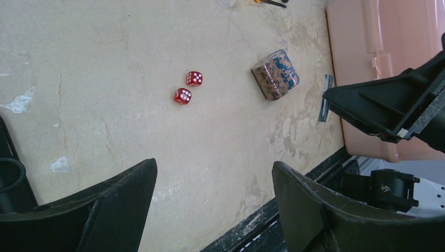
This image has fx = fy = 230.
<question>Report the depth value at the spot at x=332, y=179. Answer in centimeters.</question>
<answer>54.9 centimeters, roughly.</answer>
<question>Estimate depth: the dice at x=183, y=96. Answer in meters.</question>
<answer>Roughly 0.303 meters.</answer>
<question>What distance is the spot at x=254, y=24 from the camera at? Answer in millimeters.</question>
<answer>It's about 418 millimeters away.</answer>
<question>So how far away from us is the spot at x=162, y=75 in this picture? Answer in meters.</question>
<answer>That's 0.304 meters.</answer>
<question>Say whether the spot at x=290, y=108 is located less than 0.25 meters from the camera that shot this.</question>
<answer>No.</answer>
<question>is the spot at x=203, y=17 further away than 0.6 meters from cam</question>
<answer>No.</answer>
